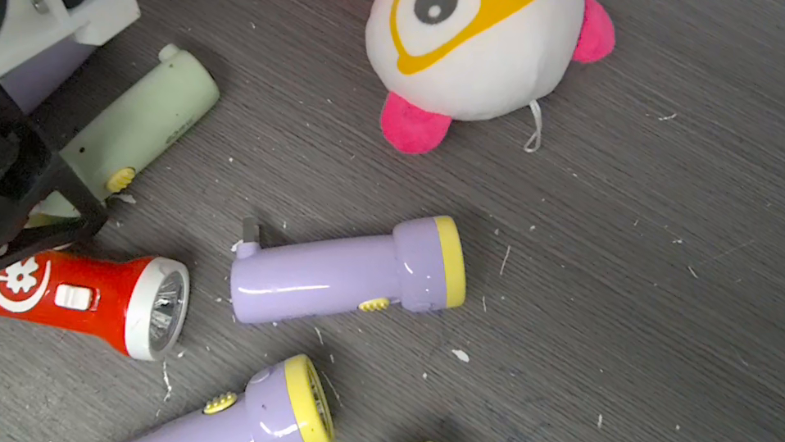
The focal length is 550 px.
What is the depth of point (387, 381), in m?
0.300
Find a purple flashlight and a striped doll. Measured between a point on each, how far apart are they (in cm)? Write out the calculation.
Purple flashlight: pixel (368, 273), depth ≈ 27.6 cm
Striped doll: pixel (483, 20), depth ≈ 26.4 cm
Offset across the image ≈ 12.8 cm
Depth offset = 27.6 - 26.4 = 1.2 cm
Total distance = √(offset across the image² + depth offset²) = √(12.8² + 1.2²) = 12.9 cm
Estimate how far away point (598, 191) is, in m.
0.327
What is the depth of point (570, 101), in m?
0.340
